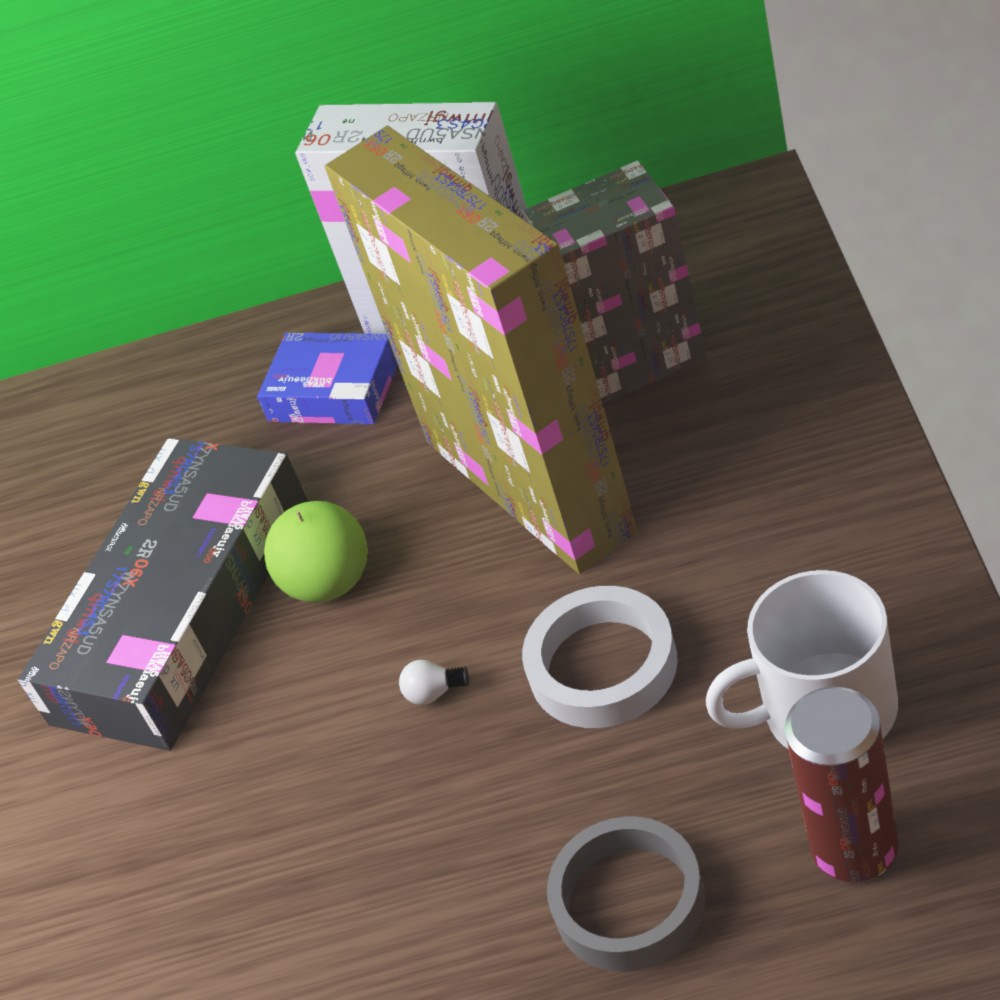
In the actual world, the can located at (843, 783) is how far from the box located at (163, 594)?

0.5 m

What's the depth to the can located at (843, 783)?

1.1 m

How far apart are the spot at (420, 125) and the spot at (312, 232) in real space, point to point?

0.3 m

